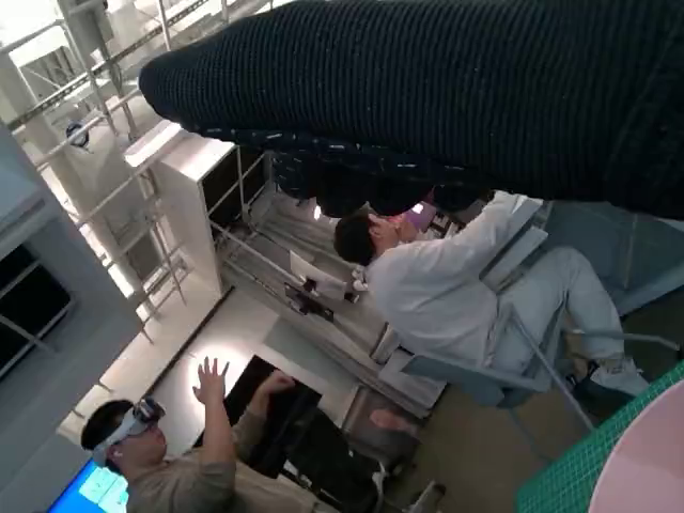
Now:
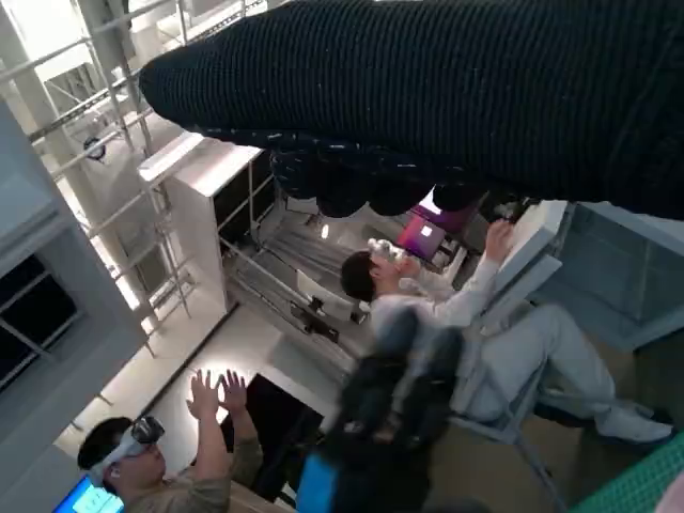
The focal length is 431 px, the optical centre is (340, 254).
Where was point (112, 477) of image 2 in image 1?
[115, 456]
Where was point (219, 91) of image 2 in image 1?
on the gripper
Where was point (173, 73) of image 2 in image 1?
on the gripper
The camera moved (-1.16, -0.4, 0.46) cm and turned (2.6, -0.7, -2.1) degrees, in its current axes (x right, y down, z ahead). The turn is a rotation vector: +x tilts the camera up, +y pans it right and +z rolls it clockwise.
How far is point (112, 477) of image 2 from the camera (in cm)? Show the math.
Same point in image 1: (115, 456)
Lens distortion: small
With the camera's turn undone = (115, 456) rotated by (-2.6, 0.7, 2.1) degrees = (109, 470)
Disparity in y = 470 - 477 = -7 px, too small to triangulate
Depth ≈ 95.8 cm
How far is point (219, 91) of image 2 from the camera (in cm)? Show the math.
Same point in image 1: it moves with the camera, so can't triangulate
Depth ≈ 7.6 cm
